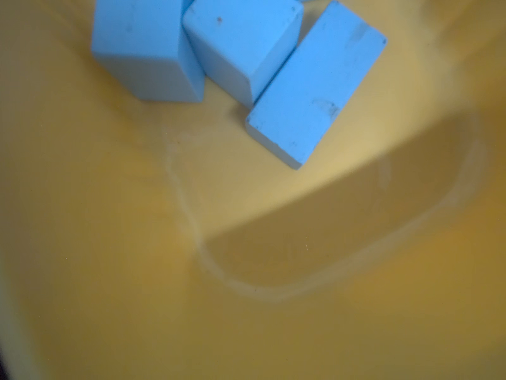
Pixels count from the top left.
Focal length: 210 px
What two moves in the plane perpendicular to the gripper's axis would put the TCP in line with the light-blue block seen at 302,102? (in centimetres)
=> Right by 1.6 centimetres and up by 8.0 centimetres.
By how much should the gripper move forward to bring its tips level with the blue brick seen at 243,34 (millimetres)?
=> 22 millimetres.
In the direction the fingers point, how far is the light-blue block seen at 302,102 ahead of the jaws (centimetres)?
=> 2.8 centimetres.
